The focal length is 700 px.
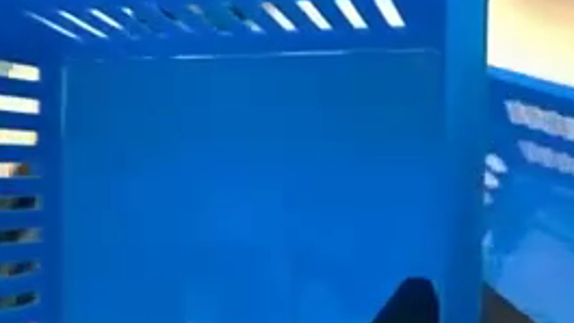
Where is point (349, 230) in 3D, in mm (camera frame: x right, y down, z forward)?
(13, 14, 142)

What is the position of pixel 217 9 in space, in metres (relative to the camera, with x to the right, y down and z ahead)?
(-0.012, -0.028, 0.134)

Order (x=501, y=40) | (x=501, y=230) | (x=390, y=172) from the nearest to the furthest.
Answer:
(x=390, y=172)
(x=501, y=230)
(x=501, y=40)

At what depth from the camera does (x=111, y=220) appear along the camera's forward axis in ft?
0.535

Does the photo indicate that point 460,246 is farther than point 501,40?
No

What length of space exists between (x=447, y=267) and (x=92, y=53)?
0.113 m

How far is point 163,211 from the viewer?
15.8cm

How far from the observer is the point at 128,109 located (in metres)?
0.163

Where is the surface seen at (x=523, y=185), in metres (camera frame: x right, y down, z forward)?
(0.094, 0.010, 0.271)

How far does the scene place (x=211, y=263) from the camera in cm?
15.3

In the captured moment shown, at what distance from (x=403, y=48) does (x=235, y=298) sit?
0.063 m

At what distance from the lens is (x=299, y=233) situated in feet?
0.478

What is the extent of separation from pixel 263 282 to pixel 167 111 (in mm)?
44

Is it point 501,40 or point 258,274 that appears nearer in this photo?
point 258,274

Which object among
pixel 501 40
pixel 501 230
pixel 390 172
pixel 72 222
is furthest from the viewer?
pixel 501 40

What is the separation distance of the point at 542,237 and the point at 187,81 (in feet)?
0.531

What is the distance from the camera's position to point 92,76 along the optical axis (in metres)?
0.168

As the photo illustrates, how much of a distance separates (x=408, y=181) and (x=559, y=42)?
0.612 ft

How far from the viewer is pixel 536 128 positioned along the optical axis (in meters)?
0.245

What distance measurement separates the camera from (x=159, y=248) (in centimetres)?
15.8

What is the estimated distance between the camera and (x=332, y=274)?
142mm

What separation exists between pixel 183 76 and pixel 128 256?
42mm
